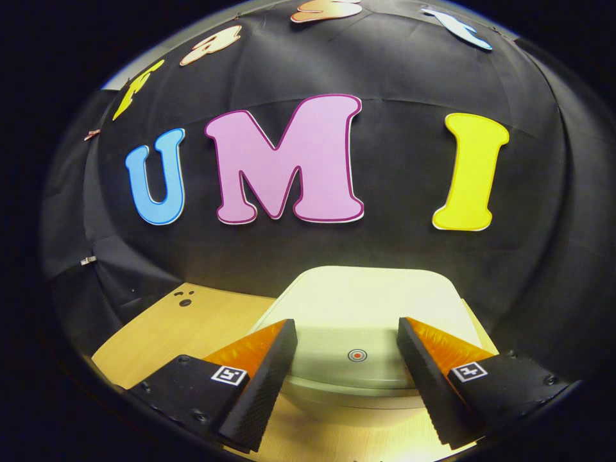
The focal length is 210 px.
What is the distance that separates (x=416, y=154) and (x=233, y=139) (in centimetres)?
38.3

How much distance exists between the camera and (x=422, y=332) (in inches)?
4.27

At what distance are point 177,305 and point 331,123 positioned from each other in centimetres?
85.6

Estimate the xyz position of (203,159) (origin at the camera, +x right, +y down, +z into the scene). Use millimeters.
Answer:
(-265, -198, 437)

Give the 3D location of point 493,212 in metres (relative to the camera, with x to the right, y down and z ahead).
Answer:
(0.403, -0.052, 0.321)

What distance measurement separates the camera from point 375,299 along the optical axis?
0.205 m

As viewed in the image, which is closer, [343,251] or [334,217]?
[334,217]

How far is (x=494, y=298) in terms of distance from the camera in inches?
15.83

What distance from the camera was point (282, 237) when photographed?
1.605 feet

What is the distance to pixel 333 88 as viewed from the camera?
1.015 feet

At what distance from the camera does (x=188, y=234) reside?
571 millimetres

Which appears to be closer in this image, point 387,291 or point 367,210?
point 387,291

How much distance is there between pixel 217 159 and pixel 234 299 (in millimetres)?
539

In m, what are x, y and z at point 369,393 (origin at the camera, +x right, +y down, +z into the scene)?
(0.036, 0.128, 0.096)

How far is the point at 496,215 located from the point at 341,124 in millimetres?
406

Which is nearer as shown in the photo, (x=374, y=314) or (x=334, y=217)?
(x=374, y=314)

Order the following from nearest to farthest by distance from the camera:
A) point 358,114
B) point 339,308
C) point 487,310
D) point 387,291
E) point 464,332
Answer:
point 464,332 → point 339,308 → point 387,291 → point 358,114 → point 487,310

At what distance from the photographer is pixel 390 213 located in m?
0.394

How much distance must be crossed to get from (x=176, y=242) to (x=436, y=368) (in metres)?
0.746

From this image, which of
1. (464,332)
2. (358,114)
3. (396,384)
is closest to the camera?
(396,384)

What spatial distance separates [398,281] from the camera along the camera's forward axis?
23.9 centimetres

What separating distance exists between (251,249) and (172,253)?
1.259 ft

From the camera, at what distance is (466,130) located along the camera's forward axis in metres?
0.266
